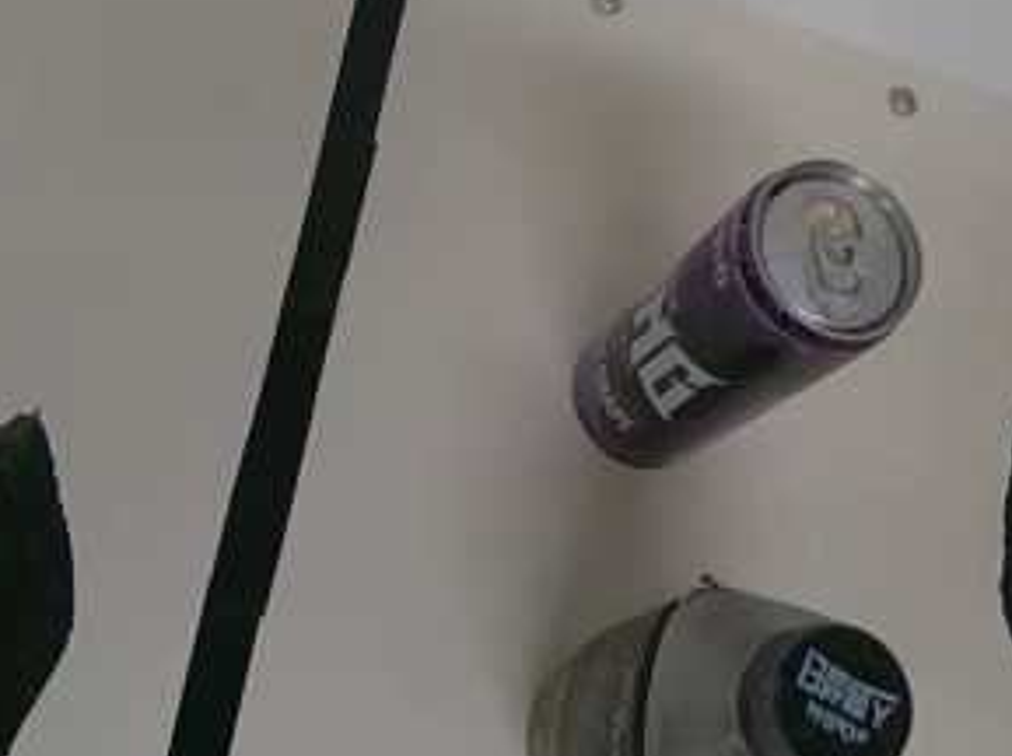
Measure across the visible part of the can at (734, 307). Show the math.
Physical span ≈ 5.1 cm
Edge pixels: (687, 254), (803, 386)
Span in the image = √((803 − 687)² + (386 − 254)²) = 176 px
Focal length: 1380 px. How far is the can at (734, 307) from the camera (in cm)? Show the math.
Distance from the camera = focal length × physical span ÷ span in the image = 1380 × 5.1 ÷ 176 = 40.0 cm
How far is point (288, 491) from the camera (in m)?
0.462
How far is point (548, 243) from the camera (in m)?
0.524
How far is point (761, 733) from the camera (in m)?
0.329
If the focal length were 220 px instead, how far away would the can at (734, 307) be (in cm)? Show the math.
Distance from the camera = focal length × physical span ÷ span in the image = 220 × 5.1 ÷ 176 = 6.4 cm
